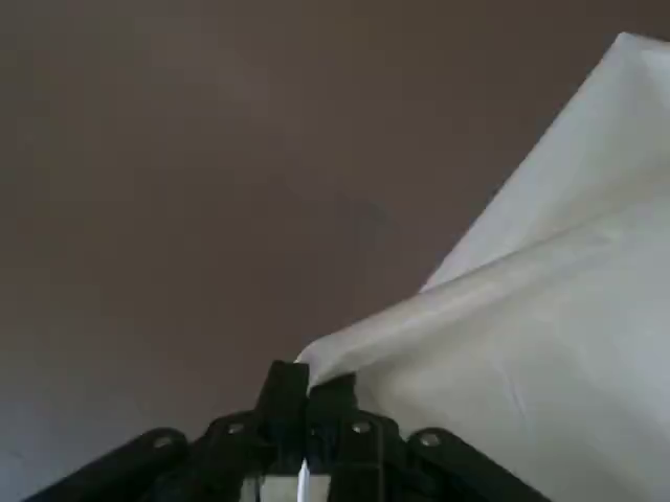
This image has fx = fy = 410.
- Estimate how far from the lens point 330,187 is. [centimeters]
= 24
- i need the depth for point 360,217
[centimeters]
= 23
- Taking depth into account, what's the distance between point 360,217 and point 174,245, in centimeters?
= 13
- Is point 207,69 in front of point 205,387, as seen from the camera?
= No
- How far does the camera sit from point 216,395, in centimeters?
= 23
- distance from point 207,69 to point 205,387, in centimeters?
= 23
- depth from camera for point 170,271
[centimeters]
= 27
- What is the depth value of point 174,245, in centimeters?
= 27
